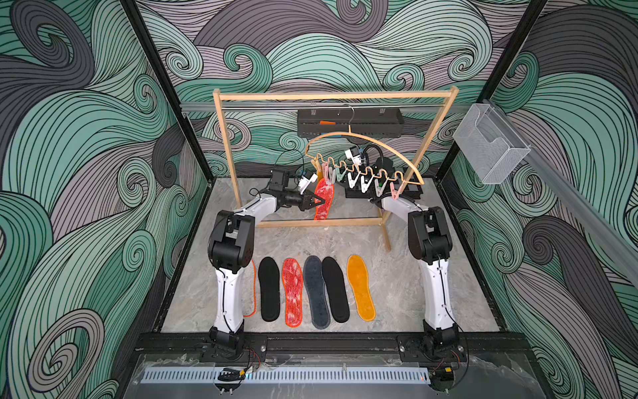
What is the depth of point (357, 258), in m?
0.945
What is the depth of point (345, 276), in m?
0.905
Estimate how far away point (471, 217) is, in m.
1.043
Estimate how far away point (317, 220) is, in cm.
101.4
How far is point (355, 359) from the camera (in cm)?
73.3
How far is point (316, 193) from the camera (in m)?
0.911
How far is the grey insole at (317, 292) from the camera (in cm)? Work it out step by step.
Real size ~ 25.8 cm
Edges: (311, 255), (323, 329)
Size in the image = sqrt((323 - 311)**2 + (329 - 255)**2) = 75 px
Focal length ~ 240 px
Depth = focal length * real size / size in the image = 240 * 25.8 / 75 = 82.6 cm
